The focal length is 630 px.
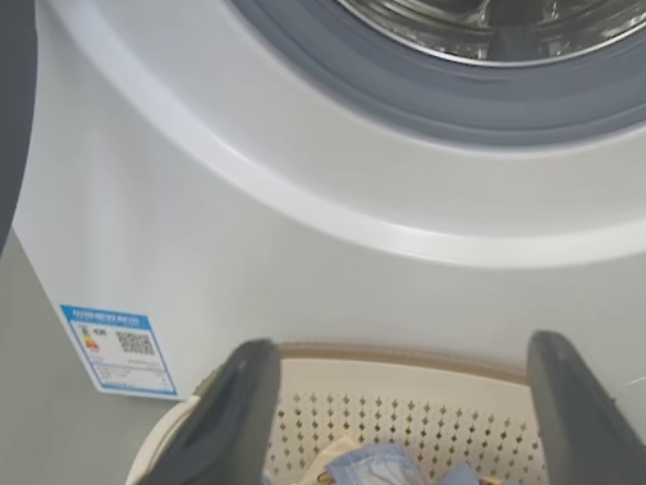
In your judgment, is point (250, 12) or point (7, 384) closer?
point (250, 12)

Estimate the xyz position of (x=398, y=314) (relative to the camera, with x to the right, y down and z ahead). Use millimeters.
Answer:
(51, 50, 433)

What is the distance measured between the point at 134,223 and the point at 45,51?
117 mm

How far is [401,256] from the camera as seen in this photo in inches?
15.56

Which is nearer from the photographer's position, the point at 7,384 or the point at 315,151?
the point at 315,151

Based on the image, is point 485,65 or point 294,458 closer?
point 485,65

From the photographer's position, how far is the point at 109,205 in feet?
1.343

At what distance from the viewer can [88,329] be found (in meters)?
0.508

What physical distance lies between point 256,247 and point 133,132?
0.100 m

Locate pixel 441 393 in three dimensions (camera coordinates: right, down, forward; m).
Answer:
(0.085, 0.111, 0.456)

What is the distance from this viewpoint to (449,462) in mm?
480

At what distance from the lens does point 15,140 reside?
0.914 feet

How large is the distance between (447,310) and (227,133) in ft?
0.598

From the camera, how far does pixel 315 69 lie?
0.326m

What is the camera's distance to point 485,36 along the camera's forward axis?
0.335 metres

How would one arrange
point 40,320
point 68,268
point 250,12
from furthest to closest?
point 40,320, point 68,268, point 250,12

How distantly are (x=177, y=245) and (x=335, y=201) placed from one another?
0.354ft

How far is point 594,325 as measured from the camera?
1.349 feet

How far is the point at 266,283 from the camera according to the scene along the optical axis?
1.421ft

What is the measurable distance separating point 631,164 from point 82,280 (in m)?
0.368

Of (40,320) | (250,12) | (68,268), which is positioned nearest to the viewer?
(250,12)

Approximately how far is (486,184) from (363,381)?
18.0cm

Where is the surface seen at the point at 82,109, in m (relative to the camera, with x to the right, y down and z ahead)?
(-0.128, -0.071, 0.361)
